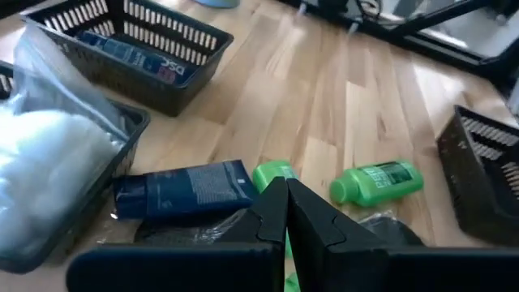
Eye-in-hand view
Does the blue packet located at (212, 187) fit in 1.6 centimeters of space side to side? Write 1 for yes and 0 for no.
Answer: 0
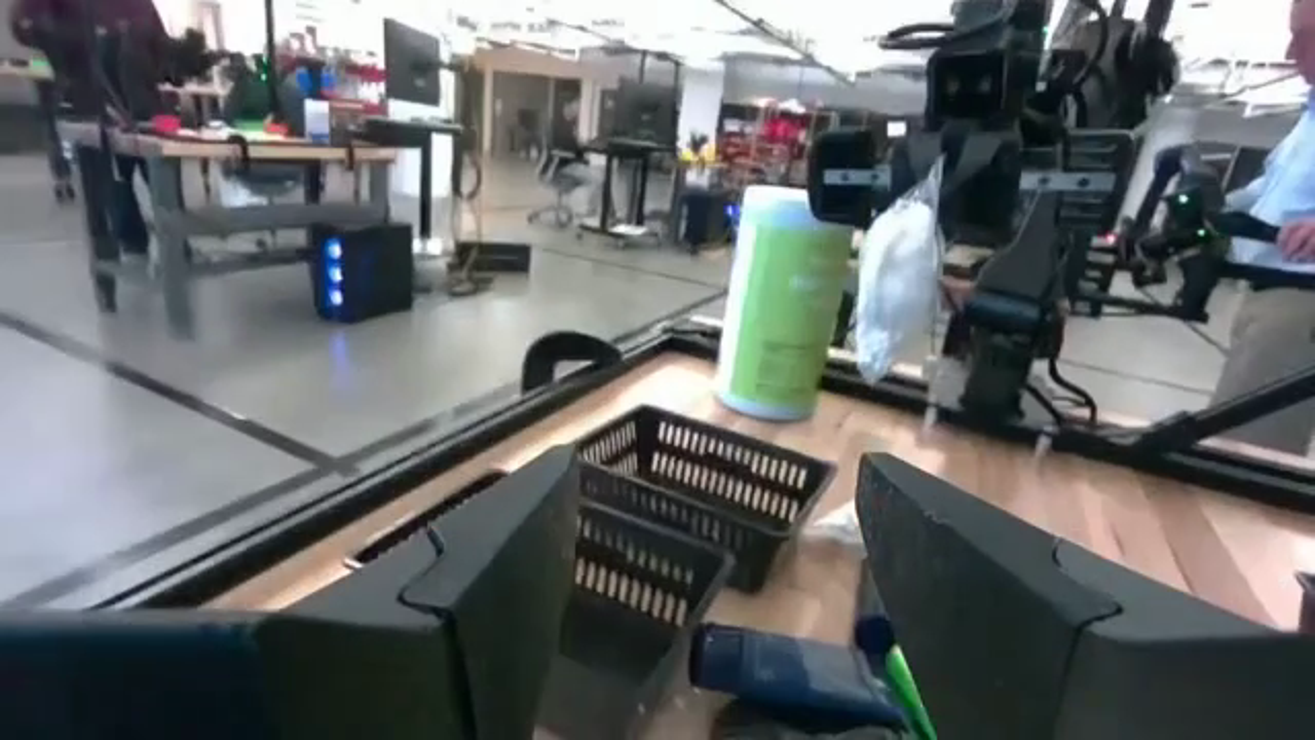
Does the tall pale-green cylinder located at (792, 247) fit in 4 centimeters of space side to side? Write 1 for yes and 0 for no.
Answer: 0
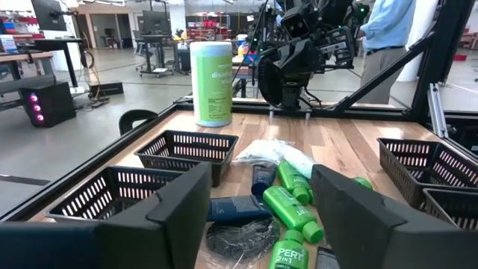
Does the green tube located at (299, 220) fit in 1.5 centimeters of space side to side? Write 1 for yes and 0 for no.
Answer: 0
